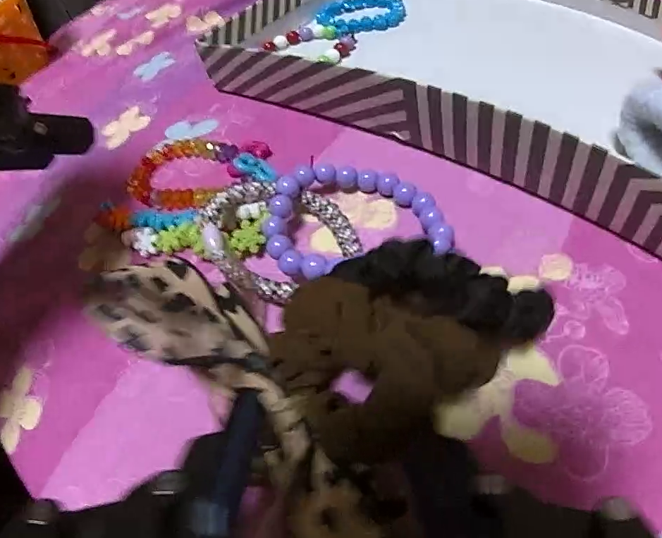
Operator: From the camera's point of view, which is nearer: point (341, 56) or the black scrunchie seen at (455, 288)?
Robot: The black scrunchie seen at (455, 288)
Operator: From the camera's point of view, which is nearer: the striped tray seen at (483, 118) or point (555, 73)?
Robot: The striped tray seen at (483, 118)
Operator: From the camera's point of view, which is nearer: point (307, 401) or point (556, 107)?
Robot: Point (307, 401)
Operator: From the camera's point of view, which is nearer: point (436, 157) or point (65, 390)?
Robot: Point (65, 390)
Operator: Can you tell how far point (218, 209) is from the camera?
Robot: 16.7 centimeters
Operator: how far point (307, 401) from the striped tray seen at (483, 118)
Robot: 11.9 centimeters
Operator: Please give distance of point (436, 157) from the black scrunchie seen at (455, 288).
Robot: 9.1 centimeters
